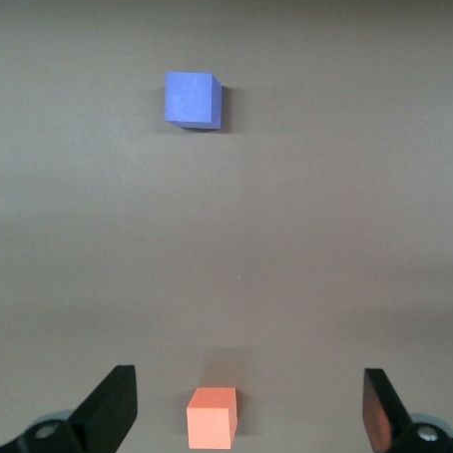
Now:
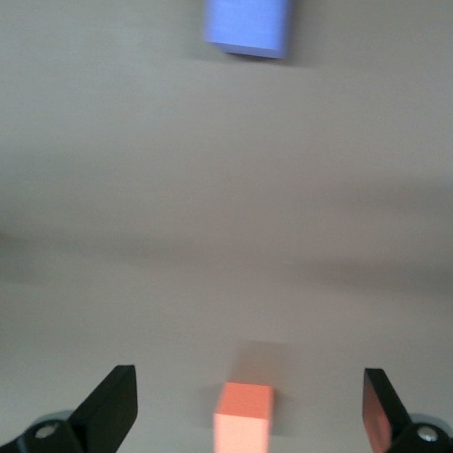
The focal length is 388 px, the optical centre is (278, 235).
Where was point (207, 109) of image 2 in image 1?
[170, 166]
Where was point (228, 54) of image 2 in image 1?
[183, 128]
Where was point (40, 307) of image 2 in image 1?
[42, 334]
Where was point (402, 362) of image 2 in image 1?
[339, 354]
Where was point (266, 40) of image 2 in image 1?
[207, 117]
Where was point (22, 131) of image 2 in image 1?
[34, 192]
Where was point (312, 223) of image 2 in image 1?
[254, 244]
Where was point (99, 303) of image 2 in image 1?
[91, 326]
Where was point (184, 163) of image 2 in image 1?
[155, 206]
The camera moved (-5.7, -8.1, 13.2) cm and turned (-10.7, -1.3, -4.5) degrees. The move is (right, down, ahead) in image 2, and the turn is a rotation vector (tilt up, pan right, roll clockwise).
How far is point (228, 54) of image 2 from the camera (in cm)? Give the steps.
Same point in image 1: (183, 128)
Lens distortion: small
Without the rotation = (183, 128) rotated by (10.7, 1.3, 4.5) degrees = (198, 38)
Parallax in x = 198 - 228 = -30 px
Pixels from centre = 198 - 278 = -80 px
Depth = (focal length · move right - pixels from centre · move ahead) / parallax = (388 · (-5.7) - (-80) · 13.2) / (-30) = (-2211.6 - (-1056)) / (-30) = -1155.6 / (-30) = 38.5 cm
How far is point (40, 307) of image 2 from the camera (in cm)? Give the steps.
Same point in image 1: (42, 334)
Lens distortion: small
Without the rotation = (42, 334) rotated by (10.7, 1.3, 4.5) degrees = (56, 241)
Parallax in y = 241 - 307 = -66 px
Pixels from centre = 241 - 235 = 6 px
Depth = (focal length · move down - pixels from centre · move ahead) / parallax = (388 · (-8.1) - 6 · 13.2) / (-66) = (-3142.8 - 79.2) / (-66) = -3222 / (-66) = 48.8 cm
